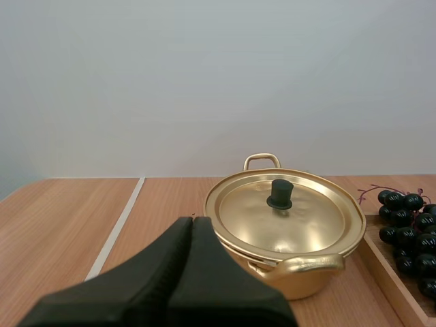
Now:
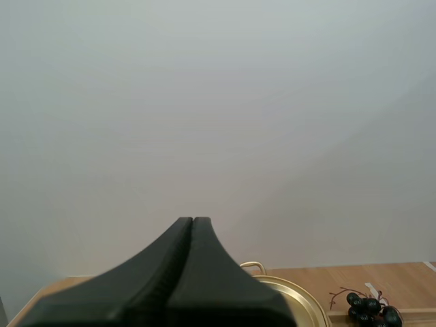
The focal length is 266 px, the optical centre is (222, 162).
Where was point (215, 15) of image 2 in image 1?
out of view
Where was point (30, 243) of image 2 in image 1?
[0, 135]
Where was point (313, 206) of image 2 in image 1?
[341, 97]
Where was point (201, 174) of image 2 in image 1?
[203, 47]
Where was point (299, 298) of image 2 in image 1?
[322, 190]
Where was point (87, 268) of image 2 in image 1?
[71, 167]
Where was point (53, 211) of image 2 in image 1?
[21, 95]
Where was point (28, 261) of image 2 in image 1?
[3, 157]
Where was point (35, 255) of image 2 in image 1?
[9, 150]
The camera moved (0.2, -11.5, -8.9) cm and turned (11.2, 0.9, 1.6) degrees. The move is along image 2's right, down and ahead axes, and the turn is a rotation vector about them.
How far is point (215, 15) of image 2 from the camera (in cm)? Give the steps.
Match in image 1: out of view, so can't triangulate
Depth ≈ 43.6 cm
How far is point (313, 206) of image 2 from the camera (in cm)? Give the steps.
Match in image 1: (341, 97)
Lens distortion: small
Without the rotation = (341, 97) rotated by (-11.2, -0.9, -1.6) degrees = (332, 147)
Disparity in y = 147 − 206 = -59 px
Pixels from centre = 147 − 162 = -15 px
Depth = (focal length × move down − pixels from centre × move ahead) ÷ disparity = (266 × (-11.5) − (-15) × (-8.9)) ÷ (-59) = (-3059 − 133.5) ÷ (-59) = -3192.5 ÷ (-59) = 54.1 cm
